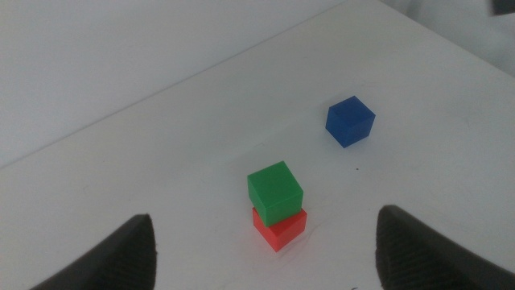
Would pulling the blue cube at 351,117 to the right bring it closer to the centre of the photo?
No

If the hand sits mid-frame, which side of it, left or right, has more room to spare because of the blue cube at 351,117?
Left

